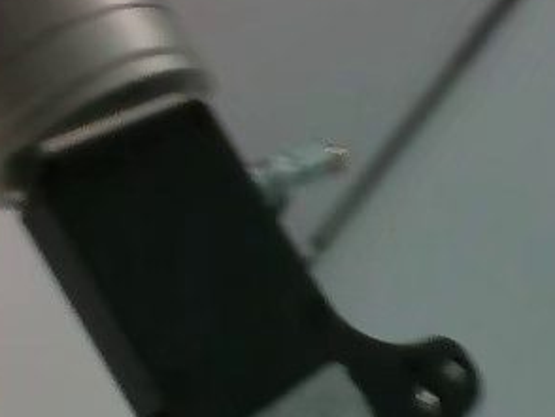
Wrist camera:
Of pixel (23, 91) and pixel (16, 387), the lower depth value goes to pixel (23, 91).
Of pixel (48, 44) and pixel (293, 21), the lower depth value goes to pixel (48, 44).
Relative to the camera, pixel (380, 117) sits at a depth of 17.3 in.
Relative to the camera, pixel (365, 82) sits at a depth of 17.0 in.
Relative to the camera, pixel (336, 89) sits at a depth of 17.0 in.
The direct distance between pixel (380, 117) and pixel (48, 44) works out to 12.6 in.
